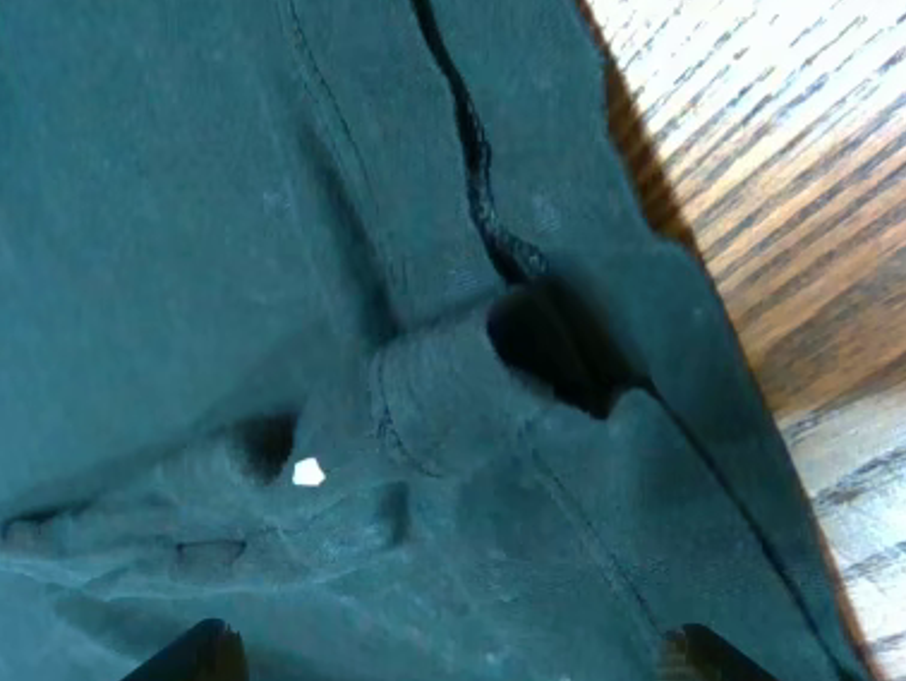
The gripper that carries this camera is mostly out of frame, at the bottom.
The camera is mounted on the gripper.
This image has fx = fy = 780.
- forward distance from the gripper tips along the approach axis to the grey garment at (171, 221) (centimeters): 8
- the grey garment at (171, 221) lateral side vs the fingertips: left
